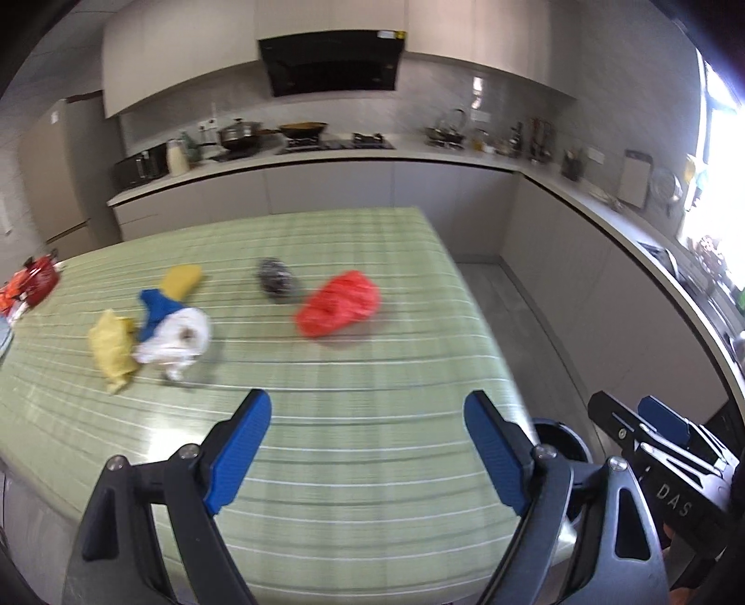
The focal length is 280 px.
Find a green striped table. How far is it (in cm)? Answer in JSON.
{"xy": [373, 373], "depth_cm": 29.8}
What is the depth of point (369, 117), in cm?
170.2
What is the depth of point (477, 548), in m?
0.159
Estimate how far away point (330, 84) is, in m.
1.453
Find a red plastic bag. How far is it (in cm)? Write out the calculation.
Location: (338, 305)
Edges: (326, 282), (346, 327)
Size in pixels = √((346 − 326)² + (327 − 282)²) = 49 px
Actual size ≈ 5.8 cm
Distance = focal length × actual size ÷ size in pixels = 280 × 5.8 ÷ 49 = 33.1 cm
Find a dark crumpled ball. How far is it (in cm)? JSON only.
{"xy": [276, 276], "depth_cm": 36.6}
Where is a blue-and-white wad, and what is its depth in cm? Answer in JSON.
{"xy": [175, 333], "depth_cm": 27.7}
